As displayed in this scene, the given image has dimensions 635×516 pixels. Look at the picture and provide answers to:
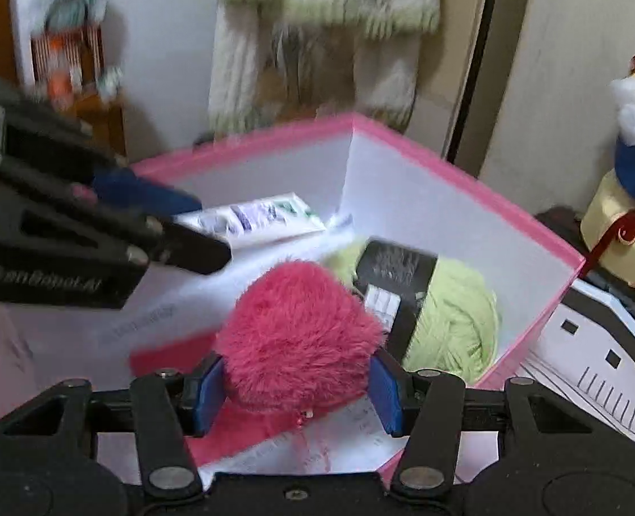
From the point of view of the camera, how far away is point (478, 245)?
261 millimetres

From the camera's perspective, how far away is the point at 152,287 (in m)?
0.285

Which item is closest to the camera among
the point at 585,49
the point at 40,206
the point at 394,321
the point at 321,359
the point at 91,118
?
the point at 40,206

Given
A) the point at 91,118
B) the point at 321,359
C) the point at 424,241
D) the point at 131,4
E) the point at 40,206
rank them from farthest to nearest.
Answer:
1. the point at 131,4
2. the point at 91,118
3. the point at 424,241
4. the point at 321,359
5. the point at 40,206

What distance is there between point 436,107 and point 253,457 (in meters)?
1.119

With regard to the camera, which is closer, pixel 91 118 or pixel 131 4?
pixel 91 118

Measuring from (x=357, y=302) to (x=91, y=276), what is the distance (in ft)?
0.278

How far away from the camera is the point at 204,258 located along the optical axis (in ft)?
0.543

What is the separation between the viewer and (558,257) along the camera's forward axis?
215 millimetres

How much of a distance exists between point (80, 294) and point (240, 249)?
0.093m

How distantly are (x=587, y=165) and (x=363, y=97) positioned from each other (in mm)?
650

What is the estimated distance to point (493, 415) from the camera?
0.086m

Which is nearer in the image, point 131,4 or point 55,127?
point 55,127

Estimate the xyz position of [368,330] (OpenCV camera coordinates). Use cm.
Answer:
(1.7, 2.4, 13.5)

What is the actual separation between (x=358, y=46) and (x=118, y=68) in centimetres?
79.8

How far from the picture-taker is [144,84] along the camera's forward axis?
1.305 m

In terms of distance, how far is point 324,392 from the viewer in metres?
0.128

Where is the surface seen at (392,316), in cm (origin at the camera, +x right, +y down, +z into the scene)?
(4.1, 3.2, 22.8)

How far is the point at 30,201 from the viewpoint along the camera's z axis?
0.308 feet

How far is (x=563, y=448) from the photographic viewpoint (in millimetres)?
58

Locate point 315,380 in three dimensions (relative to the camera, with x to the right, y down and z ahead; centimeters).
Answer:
(0.0, 3.8, 12.7)

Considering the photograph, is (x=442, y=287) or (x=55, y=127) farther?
(x=442, y=287)

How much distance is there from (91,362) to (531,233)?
0.941 feet
